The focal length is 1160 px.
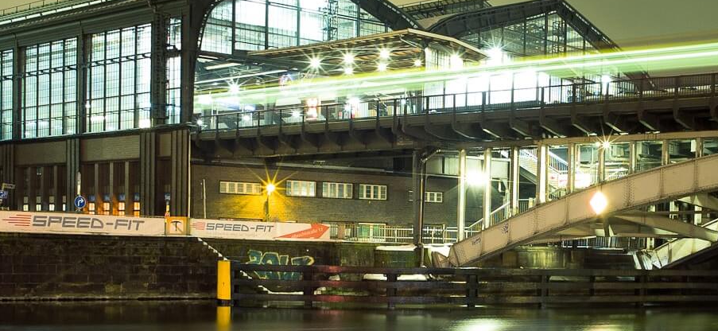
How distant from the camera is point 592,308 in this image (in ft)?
111

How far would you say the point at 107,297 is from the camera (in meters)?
38.5

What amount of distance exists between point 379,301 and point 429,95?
21412 millimetres

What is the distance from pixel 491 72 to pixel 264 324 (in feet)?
108

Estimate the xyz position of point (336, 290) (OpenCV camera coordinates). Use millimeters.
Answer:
(-612, 3571, 33257)

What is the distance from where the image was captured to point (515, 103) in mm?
48919

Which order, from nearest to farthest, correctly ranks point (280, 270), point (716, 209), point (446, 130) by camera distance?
point (280, 270) < point (716, 209) < point (446, 130)

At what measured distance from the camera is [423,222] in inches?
2671

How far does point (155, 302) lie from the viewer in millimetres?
36880

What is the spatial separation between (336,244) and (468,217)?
1026 inches

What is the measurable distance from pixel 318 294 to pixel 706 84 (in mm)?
18246

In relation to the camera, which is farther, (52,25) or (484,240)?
(52,25)

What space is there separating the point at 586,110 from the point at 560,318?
697 inches

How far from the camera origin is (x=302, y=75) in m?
73.5

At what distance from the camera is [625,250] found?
5971 cm

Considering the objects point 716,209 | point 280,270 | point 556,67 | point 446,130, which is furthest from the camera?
point 556,67

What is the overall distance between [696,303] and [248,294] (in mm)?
14688

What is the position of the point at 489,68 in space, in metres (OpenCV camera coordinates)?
(6.34, -4.70, 55.91)

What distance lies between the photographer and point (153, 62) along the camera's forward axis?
225ft

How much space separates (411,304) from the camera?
33775mm

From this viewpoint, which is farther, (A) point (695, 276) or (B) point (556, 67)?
(B) point (556, 67)

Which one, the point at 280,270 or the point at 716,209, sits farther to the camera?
the point at 716,209

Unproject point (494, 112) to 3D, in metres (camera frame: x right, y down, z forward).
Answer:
(5.80, -2.27, 49.35)
